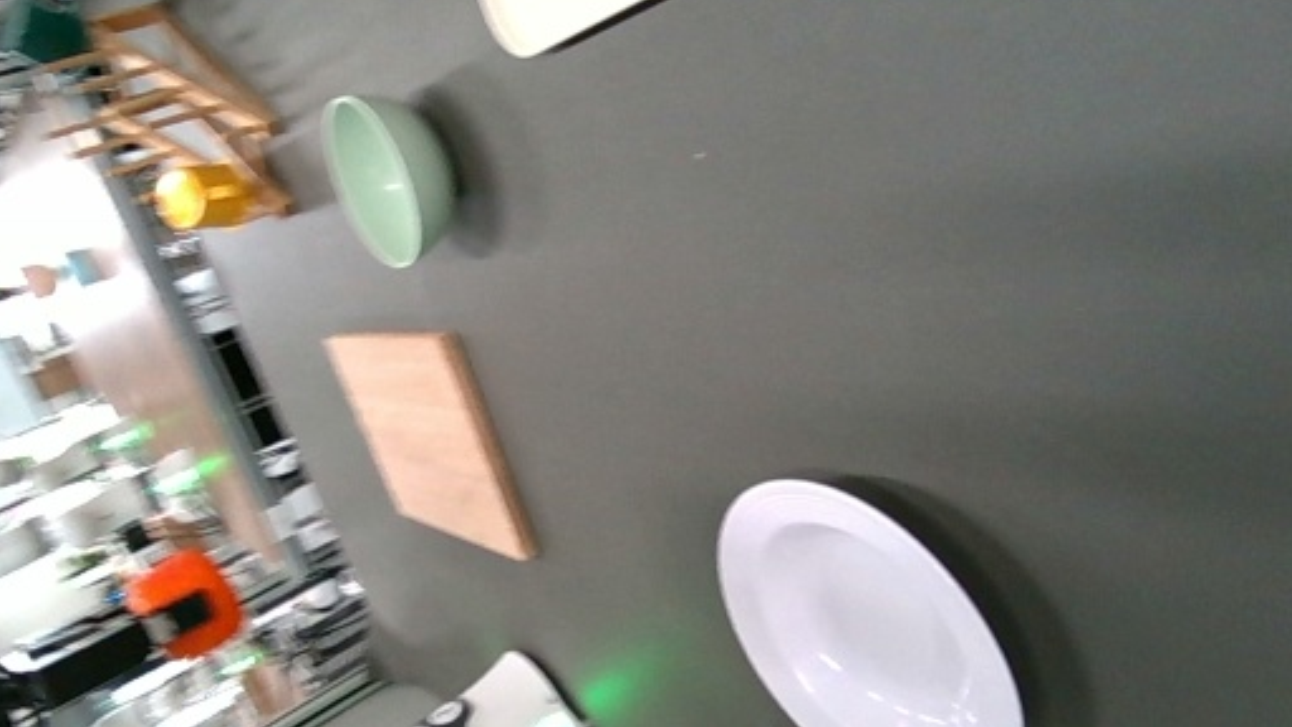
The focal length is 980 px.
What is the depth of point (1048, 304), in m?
0.404
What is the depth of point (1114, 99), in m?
0.346
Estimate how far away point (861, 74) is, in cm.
42.7
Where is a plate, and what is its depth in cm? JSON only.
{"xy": [864, 637], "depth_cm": 59.5}
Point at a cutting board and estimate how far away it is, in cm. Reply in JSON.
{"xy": [410, 384], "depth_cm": 100.5}
